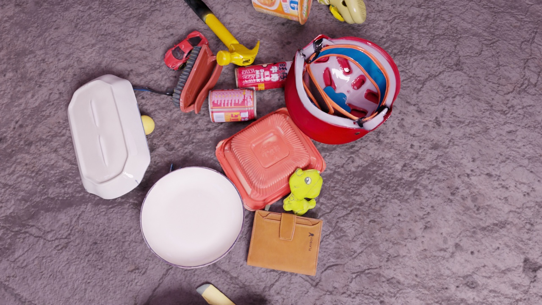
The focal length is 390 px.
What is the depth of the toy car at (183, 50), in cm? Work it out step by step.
Opposite edges: (166, 65), (203, 35)
Actual size parallel to the image plane ≈ 10.5 cm
Apparent size = √((203 − 166)² + (65 − 35)²) = 48 px
Distance = focal length × actual size ÷ apparent size = 390 × 10.5 ÷ 48 = 85.3 cm
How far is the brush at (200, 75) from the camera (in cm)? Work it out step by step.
Opposite edges: (210, 50), (182, 111)
Actual size parallel to the image plane ≈ 14.2 cm
Apparent size = √((210 − 182)² + (111 − 50)²) = 67 px
Distance = focal length × actual size ÷ apparent size = 390 × 14.2 ÷ 67 = 82.7 cm
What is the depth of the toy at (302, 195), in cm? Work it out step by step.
Opposite edges: (311, 169), (299, 215)
Actual size parallel to the image plane ≈ 9.2 cm
Apparent size = √((311 − 299)² + (215 − 169)²) = 48 px
Distance = focal length × actual size ÷ apparent size = 390 × 9.2 ÷ 48 = 74.7 cm
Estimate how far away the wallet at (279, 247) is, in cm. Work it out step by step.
Opposite edges: (251, 236), (319, 247)
Actual size parallel to the image plane ≈ 13.1 cm
Apparent size = √((319 − 251)² + (247 − 236)²) = 69 px
Distance = focal length × actual size ÷ apparent size = 390 × 13.1 ÷ 69 = 74.0 cm
